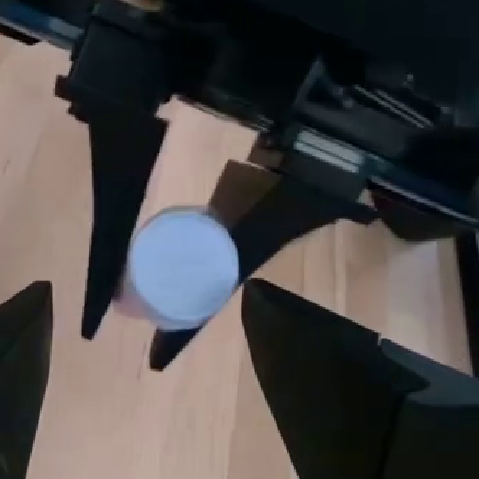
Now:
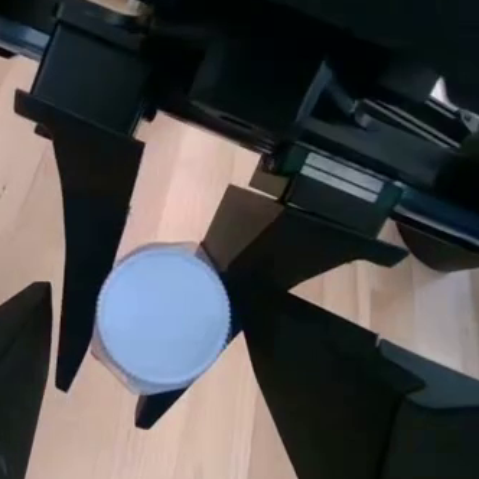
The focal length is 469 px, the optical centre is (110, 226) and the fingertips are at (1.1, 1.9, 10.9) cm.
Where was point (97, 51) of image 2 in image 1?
[125, 42]
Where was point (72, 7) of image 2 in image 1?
[105, 6]
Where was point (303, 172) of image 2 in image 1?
[296, 147]
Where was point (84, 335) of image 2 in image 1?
[109, 288]
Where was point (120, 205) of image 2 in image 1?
[140, 178]
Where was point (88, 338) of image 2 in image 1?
[112, 291]
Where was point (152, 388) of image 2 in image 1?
[171, 324]
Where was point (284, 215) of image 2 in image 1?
[281, 184]
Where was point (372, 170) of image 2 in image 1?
[354, 146]
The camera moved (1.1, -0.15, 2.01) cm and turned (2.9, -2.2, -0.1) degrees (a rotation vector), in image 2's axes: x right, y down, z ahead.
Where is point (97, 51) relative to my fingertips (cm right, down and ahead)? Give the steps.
In image 1: (125, 42)
Lens distortion: small
Without the rotation = (125, 42) rotated by (-2.9, 2.2, 0.1) degrees = (143, 69)
Shift in x = 143 − 97 = 46 px
Pixels from centre = 143 − 110 = 33 px
Depth = (focal length × move right − pixels from centre × move ahead) / shift = (469 × 1.1 − 33 × 2.01) / 46 = (515.9 − 66.33) / 46 = 449.57 / 46 = 9.8 cm
Right of the camera = (x − centre x) × depth / focal length = (97 − 110) × 9.8 / 469 = -0.3 cm
Down from the camera = (y − centre y) × depth / focal length = (51 − 226) × 9.8 / 469 = -3.7 cm
From the fingertips = (right, down, depth) − fingertips = (-0.3, -3.7, 9.8) − (1.1, 1.9, 10.9) = (-1.4, -5.6, -1.1) cm
Would closing now pinch that exact spot? no
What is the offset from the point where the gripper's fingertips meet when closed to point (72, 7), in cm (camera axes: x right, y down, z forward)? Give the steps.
In image 1: (105, 6)
Lens distortion: small
Without the rotation = (105, 6) rotated by (-2.9, 2.2, 0.1) degrees = (123, 34)
Shift in x = 123 − 72 = 51 px
Pixels from centre = 123 − 110 = 13 px
Depth = (focal length × move right − pixels from centre × move ahead) / shift = (469 × 1.1 − 13 × 2.01) / 51 = (515.9 − 26.13) / 51 = 489.77 / 51 = 9.6 cm
Right of the camera = (x − centre x) × depth / focal length = (72 − 110) × 9.6 / 469 = -0.8 cm
Down from the camera = (y − centre y) × depth / focal length = (7 − 226) × 9.6 / 469 = -4.5 cm
From the fingertips = (right, down, depth) − fingertips = (-0.8, -4.5, 9.6) − (1.1, 1.9, 10.9) = (-1.9, -6.4, -1.3) cm
Would closing now pinch that exact spot? no
